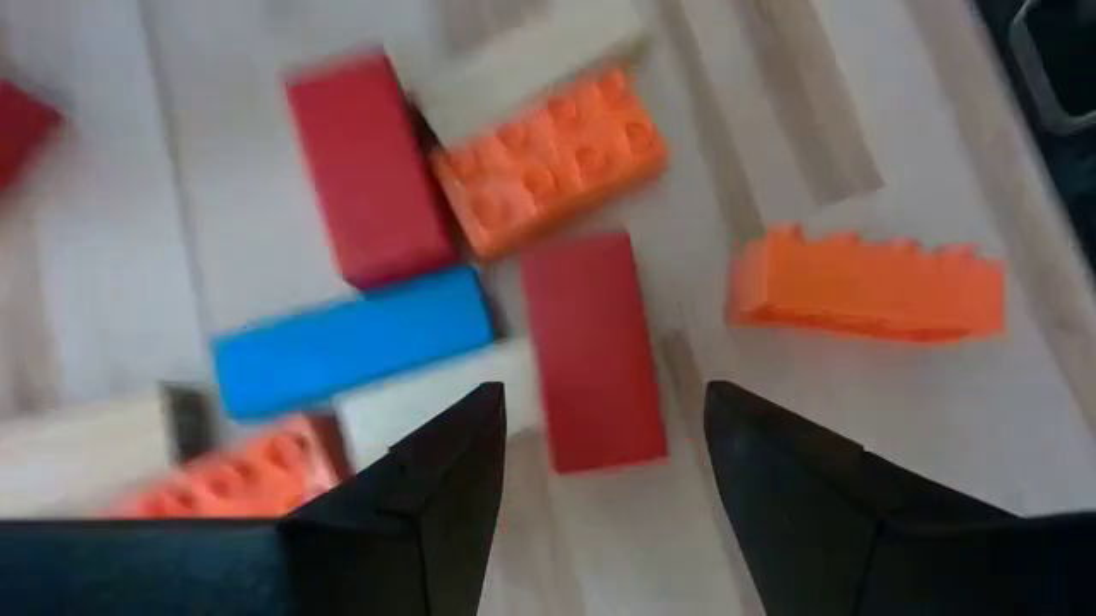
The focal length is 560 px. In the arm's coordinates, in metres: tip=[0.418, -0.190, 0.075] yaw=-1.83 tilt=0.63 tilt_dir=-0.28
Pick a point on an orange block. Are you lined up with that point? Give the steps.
Orange block: pixel (538, 170)
Where the gripper would land if it went straight down: (593, 422)
Error right in the picture ~ -0.014 m
Error up in the picture ~ 0.072 m
Picture right, in the arm's axes = (cos(yaw), sin(yaw)) = (cos(-1.83), sin(-1.83)) = (-0.256, -0.967)
Picture up, in the arm's axes = (-sin(yaw), cos(yaw)) = (0.967, -0.256)
Move = error right * picture right + error up * picture up = -0.014 * (-0.256, -0.967) + 0.072 * (0.967, -0.256) = (0.073, -0.005) m
Target = tip + move = (0.418, -0.190) + (0.073, -0.005) = (0.491, -0.195) m
Distance to move = sqrt(0.073**2 + (-0.005)**2) = 0.073 m
Lined up (within 0.02 m)? 0.073 >= 0.02, so no
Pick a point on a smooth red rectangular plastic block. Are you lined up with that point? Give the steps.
Smooth red rectangular plastic block: pixel (595, 361)
Where the gripper would land if it went straight down: (593, 422)
Error right in the picture ~ 0.001 m
Error up in the picture ~ 0.016 m
Picture right, in the arm's axes = (cos(yaw), sin(yaw)) = (cos(-1.83), sin(-1.83)) = (-0.256, -0.967)
Picture up, in the arm's axes = (-sin(yaw), cos(yaw)) = (0.967, -0.256)
Move = error right * picture right + error up * picture up = 0.001 * (-0.256, -0.967) + 0.016 * (0.967, -0.256) = (0.015, -0.005) m
Target = tip + move = (0.418, -0.190) + (0.015, -0.005) = (0.433, -0.195) m
Distance to move = sqrt(0.015**2 + (-0.005)**2) = 0.016 m
Lined up (within 0.02 m)? 0.016 < 0.02, so yes
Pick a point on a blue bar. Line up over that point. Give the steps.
Blue bar: pixel (314, 353)
Where the gripper would land if it went straight down: (593, 422)
Error right in the picture ~ -0.076 m
Error up in the picture ~ 0.020 m
Picture right, in the arm's axes = (cos(yaw), sin(yaw)) = (cos(-1.83), sin(-1.83)) = (-0.256, -0.967)
Picture up, in the arm's axes = (-sin(yaw), cos(yaw)) = (0.967, -0.256)
Move = error right * picture right + error up * picture up = -0.076 * (-0.256, -0.967) + 0.020 * (0.967, -0.256) = (0.039, 0.068) m
Target = tip + move = (0.418, -0.190) + (0.039, 0.068) = (0.457, -0.122) m
Distance to move = sqrt(0.039**2 + 0.068**2) = 0.078 m
Already lined up (within 0.02 m)? 0.078 >= 0.02, so no
